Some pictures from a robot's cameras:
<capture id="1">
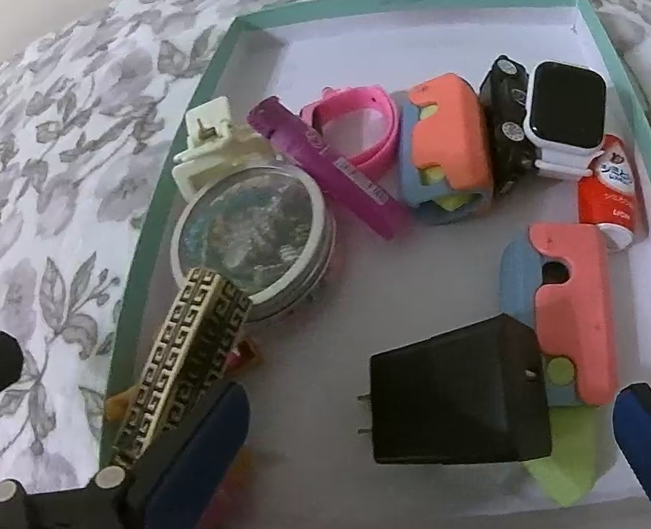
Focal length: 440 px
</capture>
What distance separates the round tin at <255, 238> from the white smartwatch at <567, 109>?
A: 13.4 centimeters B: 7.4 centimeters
A: 13.4 centimeters
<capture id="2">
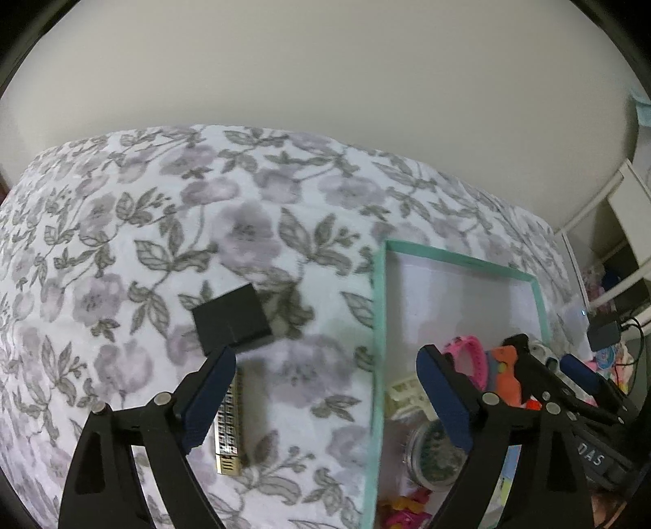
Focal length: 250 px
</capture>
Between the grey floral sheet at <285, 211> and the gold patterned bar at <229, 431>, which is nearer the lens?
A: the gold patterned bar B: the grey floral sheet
A: the gold patterned bar
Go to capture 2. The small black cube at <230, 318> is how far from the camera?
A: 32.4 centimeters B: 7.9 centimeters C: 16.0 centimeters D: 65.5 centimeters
C: 16.0 centimeters
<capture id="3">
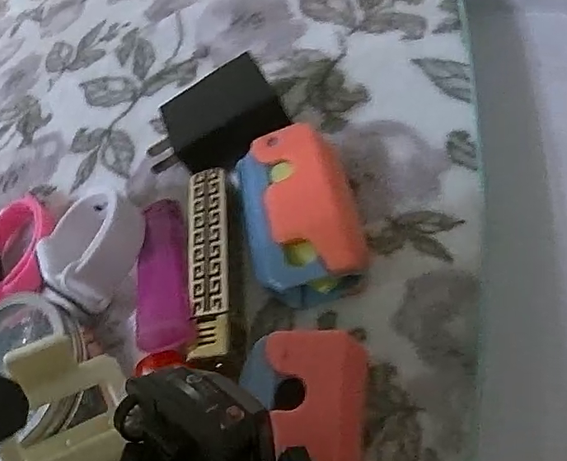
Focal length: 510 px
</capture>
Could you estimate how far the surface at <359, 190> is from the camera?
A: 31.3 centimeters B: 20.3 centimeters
B: 20.3 centimeters
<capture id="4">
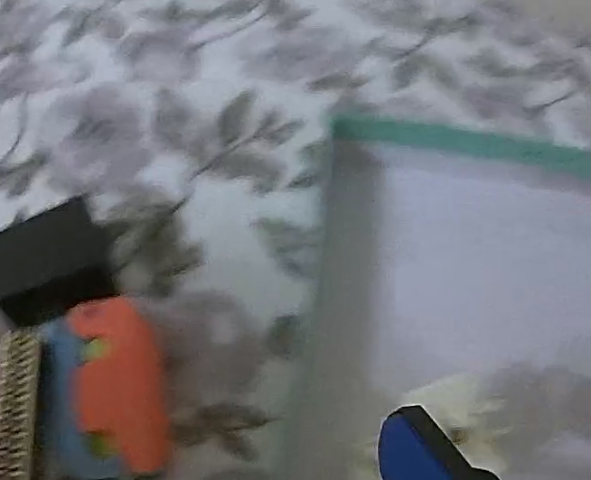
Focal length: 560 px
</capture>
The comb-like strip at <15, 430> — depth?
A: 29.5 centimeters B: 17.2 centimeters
B: 17.2 centimeters
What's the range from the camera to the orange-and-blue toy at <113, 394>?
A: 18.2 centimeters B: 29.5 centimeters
A: 18.2 centimeters
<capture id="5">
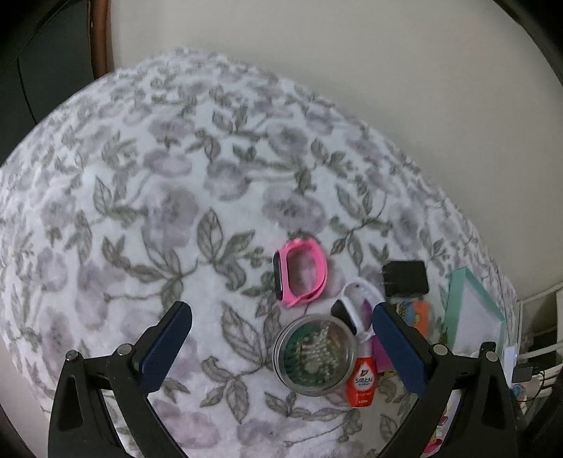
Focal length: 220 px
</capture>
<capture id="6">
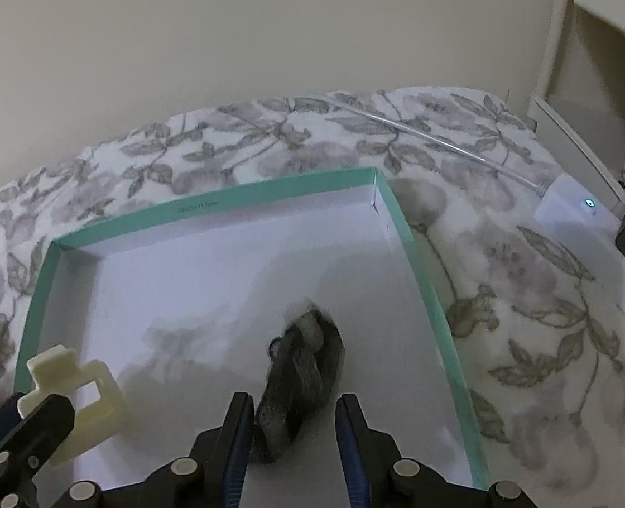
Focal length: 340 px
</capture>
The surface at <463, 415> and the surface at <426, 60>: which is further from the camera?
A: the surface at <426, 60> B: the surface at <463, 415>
A: the surface at <426, 60>
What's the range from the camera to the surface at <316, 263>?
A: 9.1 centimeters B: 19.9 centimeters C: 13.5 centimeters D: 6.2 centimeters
B: 19.9 centimeters
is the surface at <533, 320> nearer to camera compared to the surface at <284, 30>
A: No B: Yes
B: Yes
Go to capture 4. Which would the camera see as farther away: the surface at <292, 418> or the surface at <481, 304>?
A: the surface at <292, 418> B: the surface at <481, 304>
B: the surface at <481, 304>
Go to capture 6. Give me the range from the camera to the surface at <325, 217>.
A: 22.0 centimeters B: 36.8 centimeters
A: 22.0 centimeters
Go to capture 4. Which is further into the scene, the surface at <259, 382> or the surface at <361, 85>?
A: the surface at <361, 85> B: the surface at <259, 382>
A: the surface at <361, 85>
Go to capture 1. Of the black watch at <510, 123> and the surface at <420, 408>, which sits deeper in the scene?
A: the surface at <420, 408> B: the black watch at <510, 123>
B: the black watch at <510, 123>
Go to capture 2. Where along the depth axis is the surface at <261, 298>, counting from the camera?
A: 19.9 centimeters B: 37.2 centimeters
A: 19.9 centimeters
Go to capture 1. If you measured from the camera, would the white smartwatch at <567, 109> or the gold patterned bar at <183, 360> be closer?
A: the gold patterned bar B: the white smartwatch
A: the gold patterned bar
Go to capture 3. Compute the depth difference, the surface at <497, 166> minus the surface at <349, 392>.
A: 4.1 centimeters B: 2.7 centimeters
A: 4.1 centimeters
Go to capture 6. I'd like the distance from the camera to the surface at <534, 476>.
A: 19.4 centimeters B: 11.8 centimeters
B: 11.8 centimeters
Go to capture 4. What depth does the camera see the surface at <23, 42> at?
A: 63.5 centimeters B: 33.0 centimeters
B: 33.0 centimeters
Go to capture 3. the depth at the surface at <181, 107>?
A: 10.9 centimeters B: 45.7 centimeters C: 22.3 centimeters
C: 22.3 centimeters
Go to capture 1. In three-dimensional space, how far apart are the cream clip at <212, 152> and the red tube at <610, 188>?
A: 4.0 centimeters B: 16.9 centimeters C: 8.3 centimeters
B: 16.9 centimeters
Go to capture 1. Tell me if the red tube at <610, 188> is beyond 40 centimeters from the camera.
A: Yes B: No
B: No
